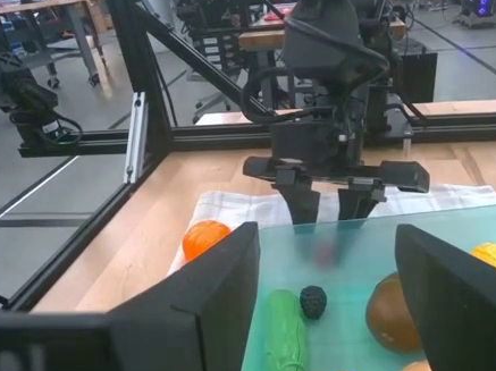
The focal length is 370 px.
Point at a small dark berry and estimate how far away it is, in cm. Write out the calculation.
Pixel: (312, 296)
Opposite edges: (313, 286), (313, 319)
Span in pixels = 319 − 286 = 33 px
Physical span ≈ 2.6 cm
Distance from the camera = focal length × physical span ÷ span in pixels = 370 × 2.6 ÷ 33 = 29.2 cm
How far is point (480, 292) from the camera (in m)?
0.066
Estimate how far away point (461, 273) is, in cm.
7.3
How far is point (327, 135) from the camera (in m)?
0.317
